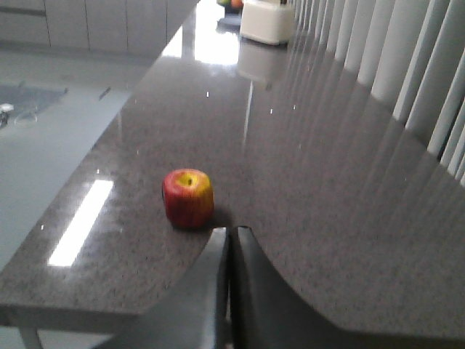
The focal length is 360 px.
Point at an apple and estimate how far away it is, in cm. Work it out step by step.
Pixel: (186, 188)
Opposite edges: (188, 169), (188, 227)
Span in pixels = 227 - 169 = 58 px
True span ≈ 7.7 cm
Distance = focal length * true span / span in pixels = 360 * 7.7 / 58 = 47.8 cm
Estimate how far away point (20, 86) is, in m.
3.16
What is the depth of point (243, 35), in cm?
170.8
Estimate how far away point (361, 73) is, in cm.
122.5
